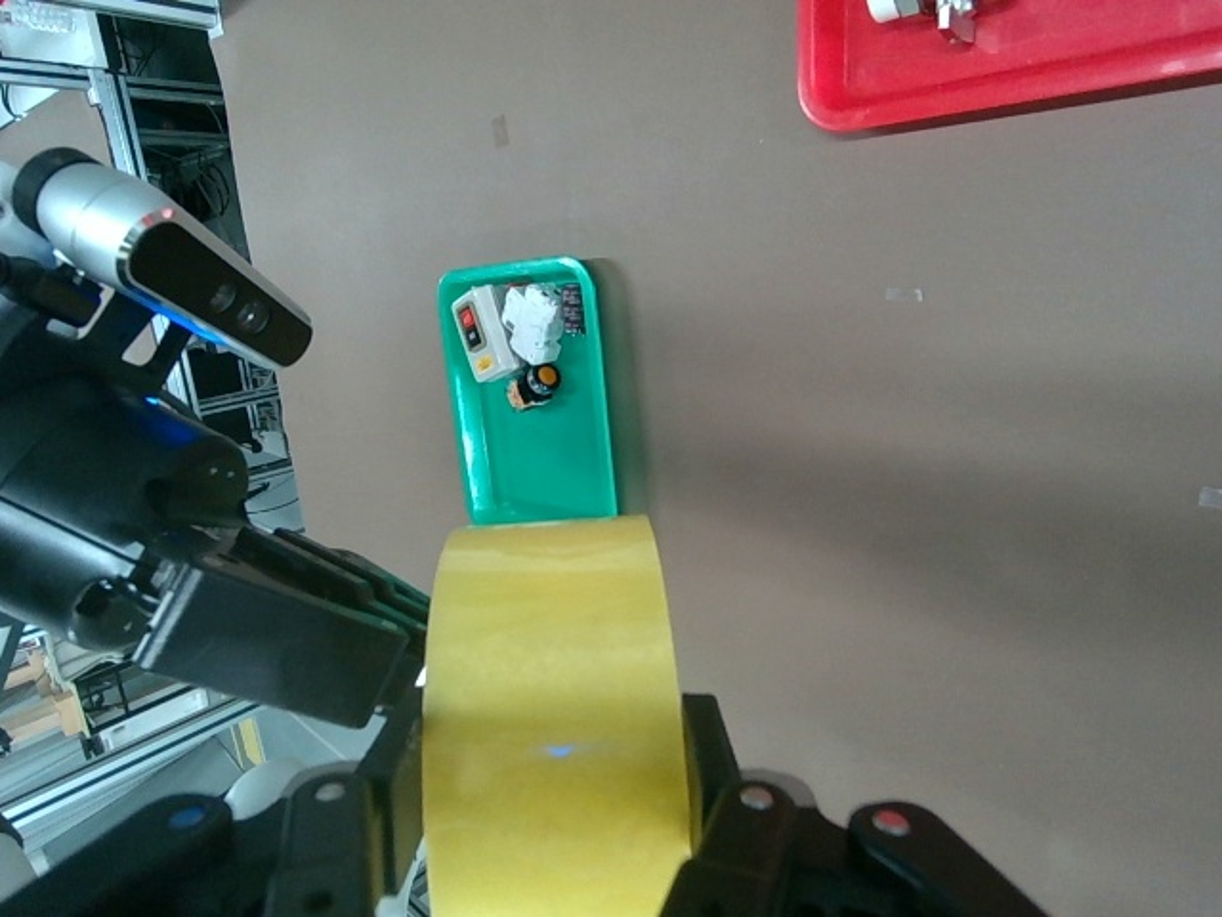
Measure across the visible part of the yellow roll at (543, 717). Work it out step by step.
Physical size ≈ 4.8 cm
Edges: (424, 717), (680, 717)
Apparent size = 680 − 424 = 256 px
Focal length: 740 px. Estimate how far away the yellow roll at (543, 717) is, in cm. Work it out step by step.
Distance = focal length × physical size / apparent size = 740 × 4.8 / 256 = 13.9 cm
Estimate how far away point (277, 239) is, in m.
1.22
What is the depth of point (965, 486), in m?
0.56
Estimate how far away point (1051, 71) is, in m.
0.46
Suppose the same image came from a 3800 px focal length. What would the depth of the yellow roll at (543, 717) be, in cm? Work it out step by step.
Distance = focal length × physical size / apparent size = 3800 × 4.8 / 256 = 71.2 cm
